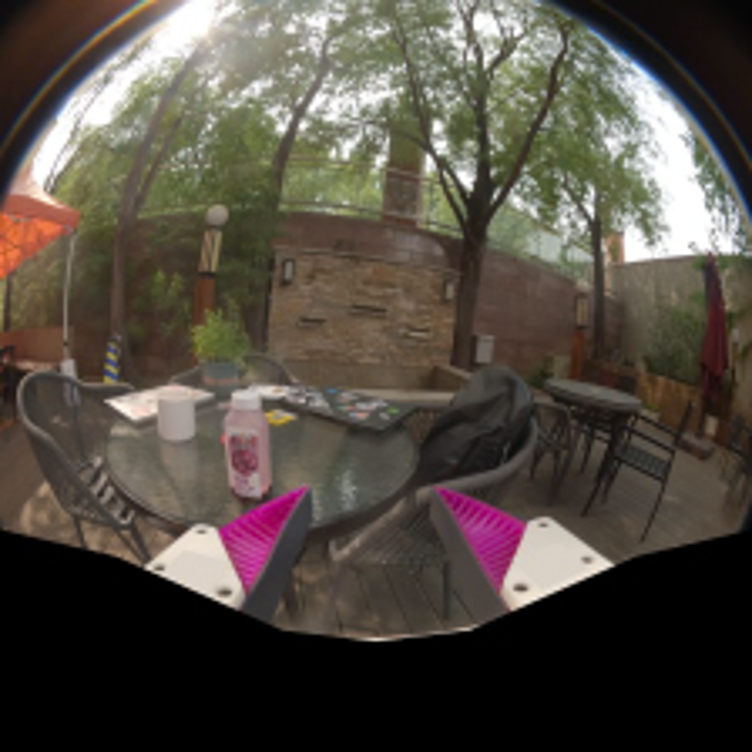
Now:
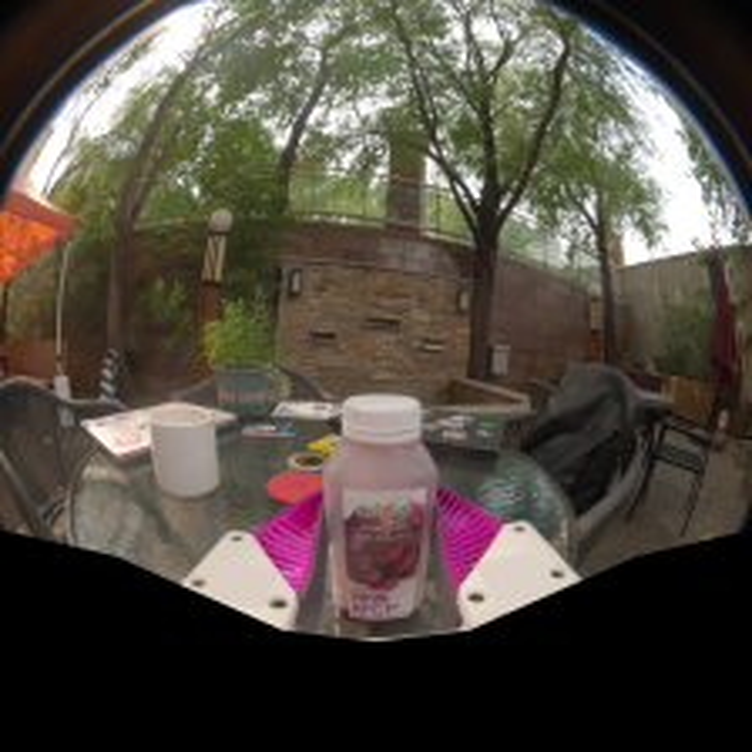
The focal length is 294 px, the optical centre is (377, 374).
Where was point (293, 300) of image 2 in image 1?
[285, 287]
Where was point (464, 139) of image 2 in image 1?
[458, 133]
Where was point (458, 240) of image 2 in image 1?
[450, 231]
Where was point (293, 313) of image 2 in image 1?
[285, 300]
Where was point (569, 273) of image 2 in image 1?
[562, 267]
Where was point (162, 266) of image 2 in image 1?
[163, 255]
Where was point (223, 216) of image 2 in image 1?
[219, 212]
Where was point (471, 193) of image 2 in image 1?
[463, 186]
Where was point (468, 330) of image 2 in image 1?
[452, 320]
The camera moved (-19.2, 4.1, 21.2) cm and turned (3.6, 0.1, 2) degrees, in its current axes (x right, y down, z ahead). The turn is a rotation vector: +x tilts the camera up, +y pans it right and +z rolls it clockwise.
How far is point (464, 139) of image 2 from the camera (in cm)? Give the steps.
Same point in image 1: (458, 133)
Lens distortion: too large to triangulate
Depth by eye ~ 304.7 cm
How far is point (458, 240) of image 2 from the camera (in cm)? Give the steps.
Same point in image 1: (450, 231)
Lens distortion: too large to triangulate
Depth by eye ~ 367.2 cm
